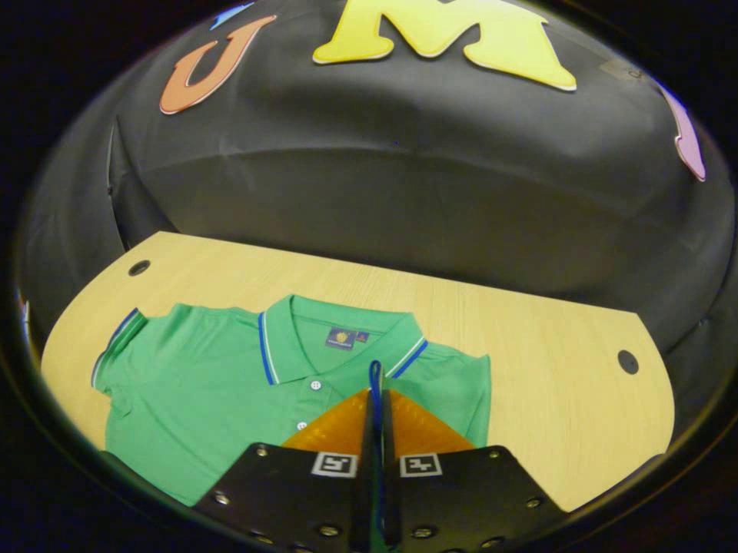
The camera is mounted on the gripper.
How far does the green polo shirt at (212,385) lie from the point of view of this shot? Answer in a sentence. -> It's about 16.9 centimeters away.
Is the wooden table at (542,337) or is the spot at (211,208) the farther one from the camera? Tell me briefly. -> Looks like the spot at (211,208).
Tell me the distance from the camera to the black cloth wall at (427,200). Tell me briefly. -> 29.3 centimeters.
